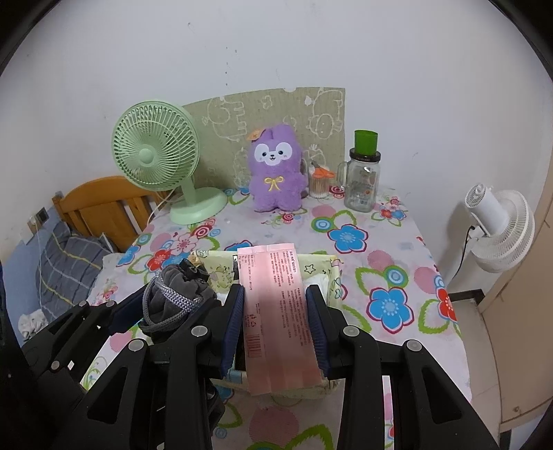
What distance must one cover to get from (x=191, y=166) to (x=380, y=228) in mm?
426

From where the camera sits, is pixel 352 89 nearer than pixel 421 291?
No

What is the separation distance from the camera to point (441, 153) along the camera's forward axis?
457 millimetres

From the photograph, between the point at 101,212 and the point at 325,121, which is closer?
the point at 325,121

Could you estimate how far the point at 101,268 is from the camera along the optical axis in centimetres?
68.3

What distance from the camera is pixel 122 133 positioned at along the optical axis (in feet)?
1.05

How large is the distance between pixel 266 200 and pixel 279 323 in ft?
1.31

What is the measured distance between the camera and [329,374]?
0.06 m

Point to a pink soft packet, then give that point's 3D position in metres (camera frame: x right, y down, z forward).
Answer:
(277,305), at (0.001, 0.038, 0.115)

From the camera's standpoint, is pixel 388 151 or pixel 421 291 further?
pixel 388 151

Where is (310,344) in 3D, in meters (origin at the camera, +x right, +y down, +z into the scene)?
(0.019, 0.059, 0.105)

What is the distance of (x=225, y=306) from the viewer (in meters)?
0.10

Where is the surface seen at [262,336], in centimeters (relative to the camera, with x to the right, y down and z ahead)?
(-0.7, 5.4, 10.8)

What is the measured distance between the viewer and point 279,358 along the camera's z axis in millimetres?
102

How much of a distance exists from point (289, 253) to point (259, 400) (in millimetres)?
200

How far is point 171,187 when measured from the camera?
44.6 centimetres

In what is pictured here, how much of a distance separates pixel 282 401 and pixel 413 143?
2.146ft

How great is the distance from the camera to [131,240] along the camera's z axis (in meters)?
0.83
